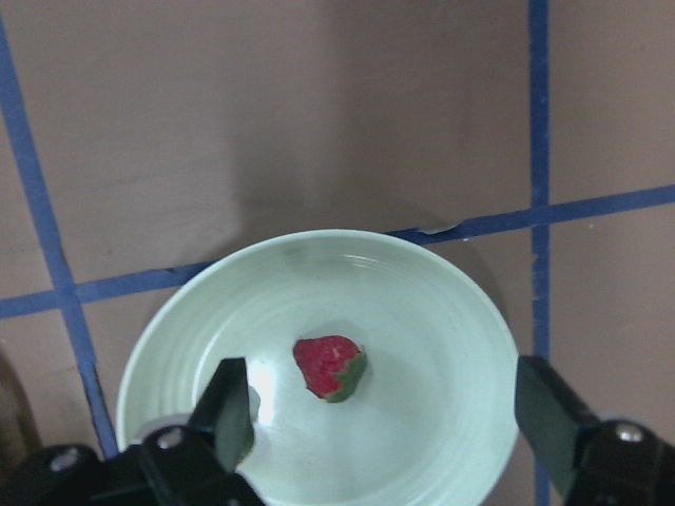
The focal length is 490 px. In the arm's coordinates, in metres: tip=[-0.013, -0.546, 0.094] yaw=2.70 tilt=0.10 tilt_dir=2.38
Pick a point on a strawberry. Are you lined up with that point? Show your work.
Strawberry: pixel (331, 363)
Going straight down, the gripper lands at: (355, 287)
Gap right in the picture ≈ -0.014 m
Gap up in the picture ≈ -0.029 m
Picture right, in the arm's axes = (cos(yaw), sin(yaw)) = (cos(2.70), sin(2.70)) = (-0.904, 0.427)
Picture up, in the arm's axes = (-sin(yaw), cos(yaw)) = (-0.427, -0.904)
Move = gap right × picture right + gap up × picture up = -0.014 × (-0.904, 0.427) + (-0.029) × (-0.427, -0.904) = (0.025, 0.020) m
Target = tip + move = (-0.013, -0.546) + (0.025, 0.020) = (0.012, -0.526) m
Length of the move = √(0.025² + 0.020²) = 0.032 m
Lined up (within 0.02 m)? 0.032 ≥ 0.02, so no
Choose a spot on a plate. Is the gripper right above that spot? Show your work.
Plate: pixel (425, 431)
Going straight down, the gripper lands at: (355, 287)
Gap right in the picture ≈ 0.038 m
Gap up in the picture ≈ -0.087 m
Picture right, in the arm's axes = (cos(yaw), sin(yaw)) = (cos(2.70), sin(2.70)) = (-0.904, 0.427)
Picture up, in the arm's axes = (-sin(yaw), cos(yaw)) = (-0.427, -0.904)
Move = gap right × picture right + gap up × picture up = 0.038 × (-0.904, 0.427) + (-0.087) × (-0.427, -0.904) = (0.003, 0.095) m
Target = tip + move = (-0.013, -0.546) + (0.003, 0.095) = (-0.010, -0.451) m
Length of the move = √(0.003² + 0.095²) = 0.095 m
Lined up (within 0.02 m)? 0.095 ≥ 0.02, so no
